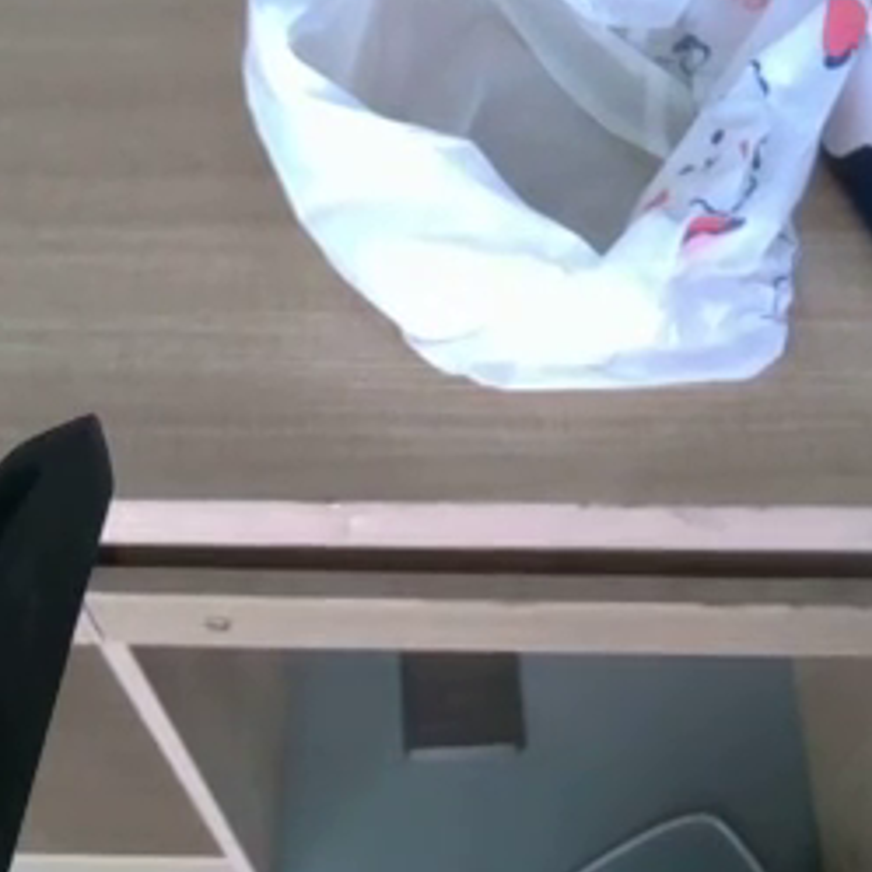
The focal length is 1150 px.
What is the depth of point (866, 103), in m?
0.450
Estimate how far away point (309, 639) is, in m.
0.531
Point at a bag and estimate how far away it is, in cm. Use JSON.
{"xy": [558, 19], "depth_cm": 52.9}
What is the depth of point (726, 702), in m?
1.129
